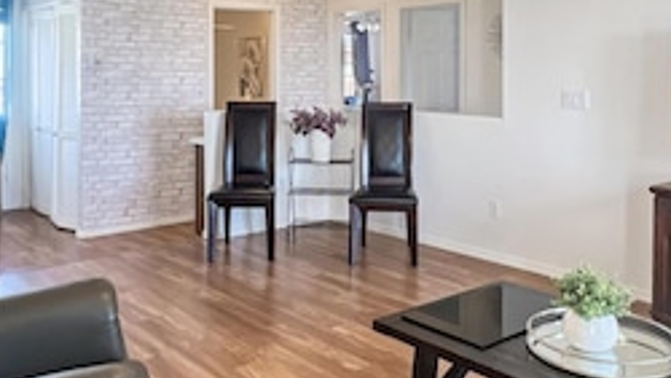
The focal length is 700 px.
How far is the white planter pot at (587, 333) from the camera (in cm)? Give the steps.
Endpoints: (562, 331), (619, 331)
Actual size ≈ 17.6 cm
Size in the image = 619 − 562 = 57 px
Distance from the camera = focal length × actual size / size in the image = 700 × 17.6 / 57 = 216.1 cm
